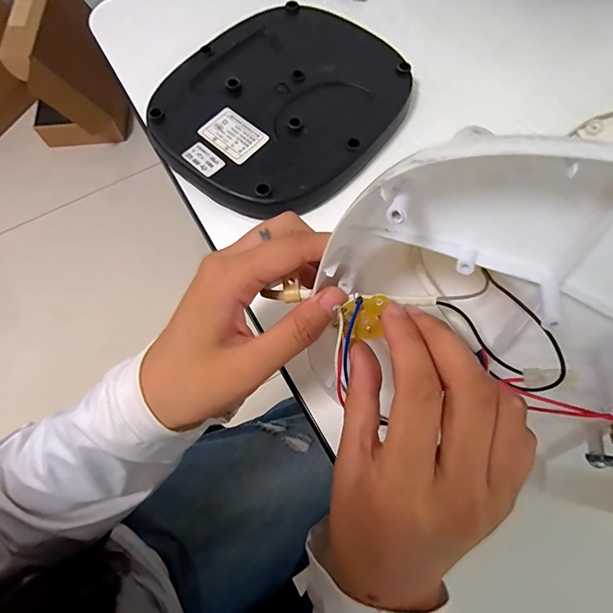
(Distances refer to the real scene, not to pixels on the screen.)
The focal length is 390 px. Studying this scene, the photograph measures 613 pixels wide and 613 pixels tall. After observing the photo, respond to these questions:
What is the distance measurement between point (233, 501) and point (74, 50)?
1187 millimetres

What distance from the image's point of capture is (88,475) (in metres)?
0.225

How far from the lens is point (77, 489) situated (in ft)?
0.755

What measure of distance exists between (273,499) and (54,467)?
25.5cm

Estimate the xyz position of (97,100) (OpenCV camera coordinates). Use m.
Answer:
(-0.607, -0.598, 1.120)

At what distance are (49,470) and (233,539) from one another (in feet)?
0.787

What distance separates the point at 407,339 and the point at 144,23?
0.493 meters

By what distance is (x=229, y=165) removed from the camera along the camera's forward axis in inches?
11.98

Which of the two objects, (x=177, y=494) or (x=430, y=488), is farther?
(x=177, y=494)

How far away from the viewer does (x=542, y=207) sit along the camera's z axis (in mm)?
144

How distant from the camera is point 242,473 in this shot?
0.422 m

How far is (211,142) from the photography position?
1.024 feet

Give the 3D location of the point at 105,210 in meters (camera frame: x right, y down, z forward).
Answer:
(-0.649, -0.311, 1.248)

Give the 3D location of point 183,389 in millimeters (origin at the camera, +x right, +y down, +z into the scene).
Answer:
(-56, 38, 178)

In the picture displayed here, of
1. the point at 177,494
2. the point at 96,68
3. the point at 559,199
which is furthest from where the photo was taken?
the point at 96,68

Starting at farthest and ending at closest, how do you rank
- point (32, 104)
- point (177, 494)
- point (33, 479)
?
point (32, 104) > point (177, 494) > point (33, 479)

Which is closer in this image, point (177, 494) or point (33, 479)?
point (33, 479)

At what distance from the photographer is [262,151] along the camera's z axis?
12.19 inches

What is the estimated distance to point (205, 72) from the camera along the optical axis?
34.0 cm

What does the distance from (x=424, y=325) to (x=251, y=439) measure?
347mm

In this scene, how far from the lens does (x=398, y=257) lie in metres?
0.243
